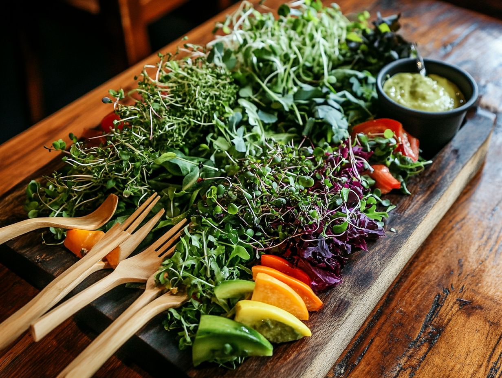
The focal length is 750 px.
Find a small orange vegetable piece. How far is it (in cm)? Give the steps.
Location: (293, 284)
Edges: (255, 265), (322, 304)
Span in the image = sqrt((322 - 255)**2 + (304 - 265)**2) = 78 px
Physical span ~ 5.4 cm
Depth = focal length * physical span / span in the image = 750 * 5.4 / 78 = 51.9 cm
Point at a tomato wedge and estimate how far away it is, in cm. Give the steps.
Location: (398, 130)
Edges: (363, 122), (418, 148)
Span in the image = sqrt((418 - 363)**2 + (148 - 122)**2) = 61 px
Physical span ~ 5.3 cm
Depth = focal length * physical span / span in the image = 750 * 5.3 / 61 = 65.2 cm
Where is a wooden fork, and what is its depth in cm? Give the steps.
Location: (112, 281)
Edges: (32, 334), (187, 220)
Span in the image = sqrt((187 - 32)**2 + (334 - 220)**2) = 192 px
Physical span ~ 13.3 cm
Depth = focal length * physical span / span in the image = 750 * 13.3 / 192 = 52.0 cm
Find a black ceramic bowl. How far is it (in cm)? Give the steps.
Location: (422, 120)
Edges: (378, 73), (460, 125)
Span in the image = sqrt((460 - 378)**2 + (125 - 73)**2) = 97 px
Physical span ~ 8.4 cm
Depth = focal length * physical span / span in the image = 750 * 8.4 / 97 = 64.9 cm
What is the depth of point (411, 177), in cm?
62.9
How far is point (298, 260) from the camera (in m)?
0.54
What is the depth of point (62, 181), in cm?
60.5
